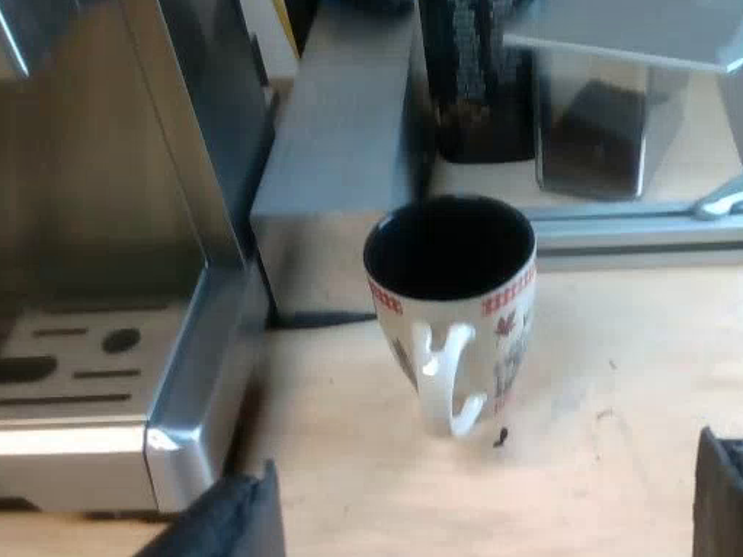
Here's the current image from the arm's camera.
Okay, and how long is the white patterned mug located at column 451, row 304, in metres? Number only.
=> 0.120
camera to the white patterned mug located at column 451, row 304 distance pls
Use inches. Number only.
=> 15.5
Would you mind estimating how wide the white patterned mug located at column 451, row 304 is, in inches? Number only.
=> 2.9
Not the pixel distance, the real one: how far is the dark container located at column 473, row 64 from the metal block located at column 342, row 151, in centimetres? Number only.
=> 12.2
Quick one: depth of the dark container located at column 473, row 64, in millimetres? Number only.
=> 590
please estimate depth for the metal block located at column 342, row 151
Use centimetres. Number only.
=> 52.8
